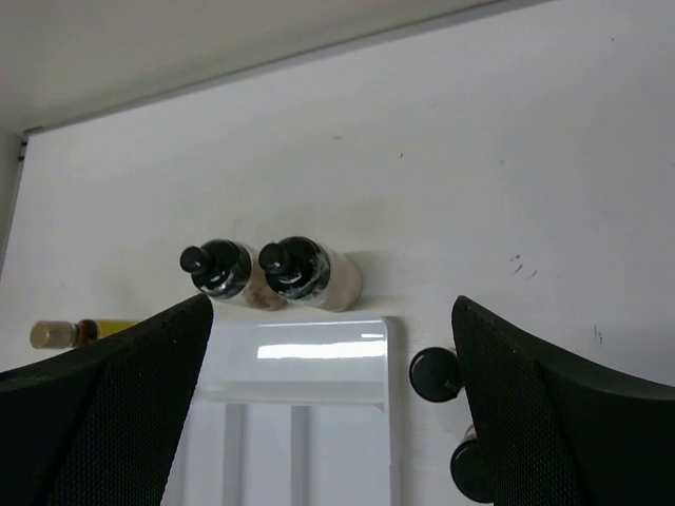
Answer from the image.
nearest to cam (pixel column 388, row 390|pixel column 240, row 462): pixel column 388, row 390
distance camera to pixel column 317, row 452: 43.0 cm
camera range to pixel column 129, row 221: 60.9 cm
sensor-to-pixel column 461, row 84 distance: 47.1 cm
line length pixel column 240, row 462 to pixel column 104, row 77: 56.7 cm
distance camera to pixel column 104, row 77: 60.6 cm
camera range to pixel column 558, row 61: 44.0 cm
